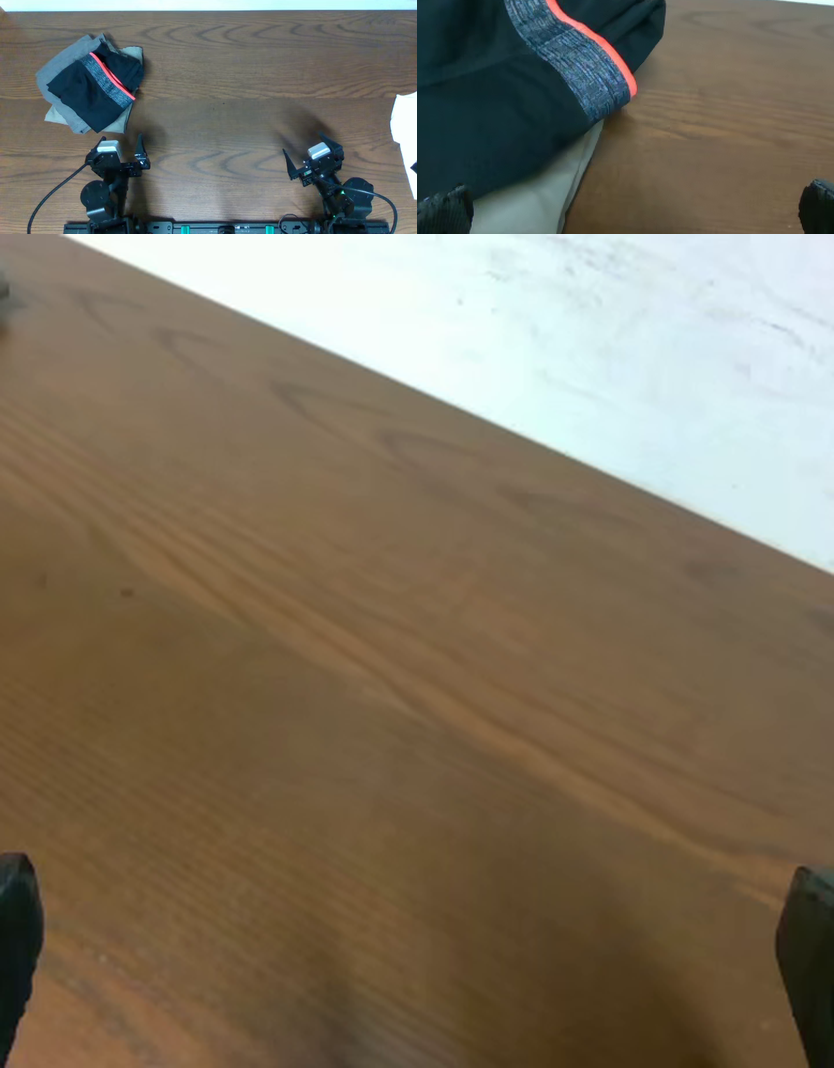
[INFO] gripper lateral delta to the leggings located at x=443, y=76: left 4.3 in
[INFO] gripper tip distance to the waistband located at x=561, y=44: 6.2 in
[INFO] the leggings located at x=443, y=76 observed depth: 7.7 in
